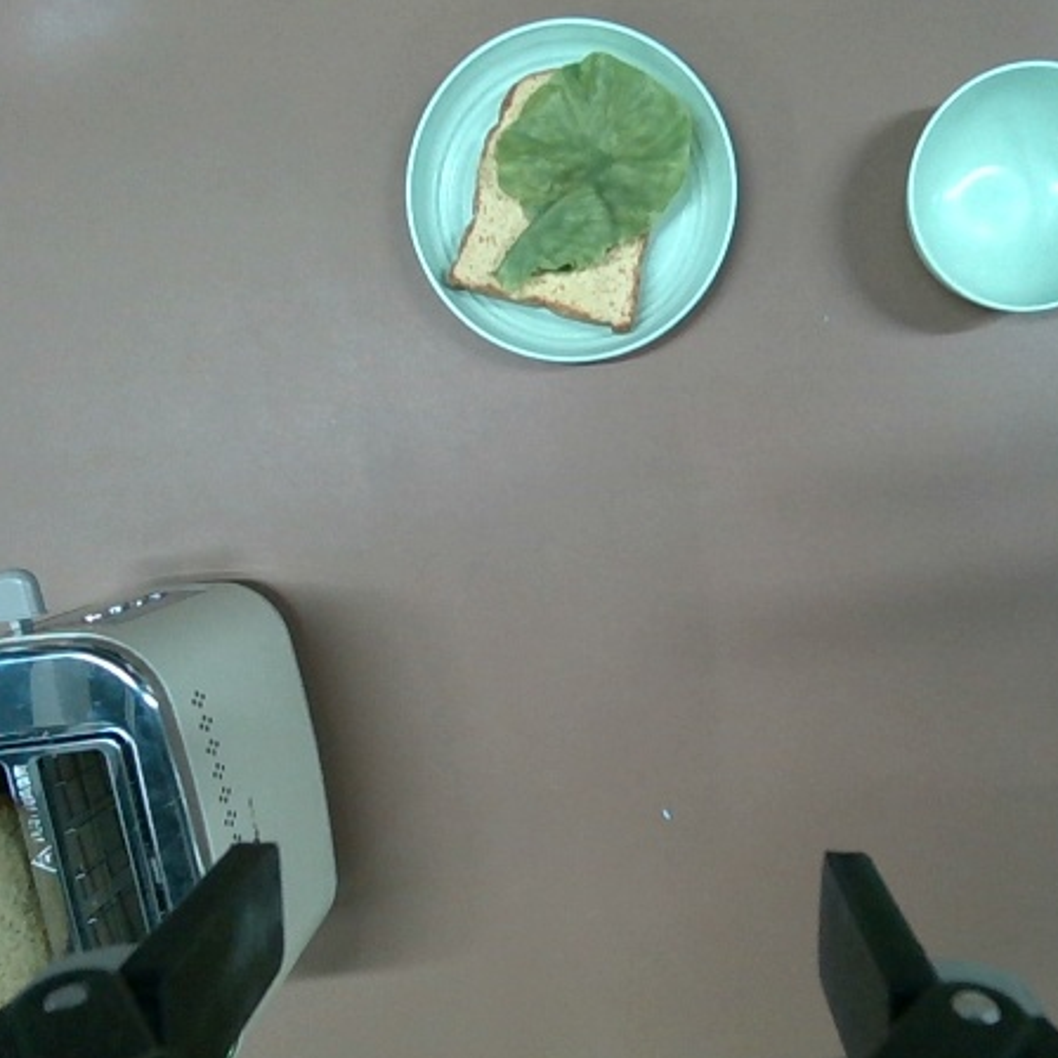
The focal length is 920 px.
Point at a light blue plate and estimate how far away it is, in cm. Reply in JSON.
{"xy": [688, 244], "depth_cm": 55.9}
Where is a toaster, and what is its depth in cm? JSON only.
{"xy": [142, 723], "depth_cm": 44.2}
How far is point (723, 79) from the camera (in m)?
0.55
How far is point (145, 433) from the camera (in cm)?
59.6
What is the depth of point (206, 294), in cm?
58.2
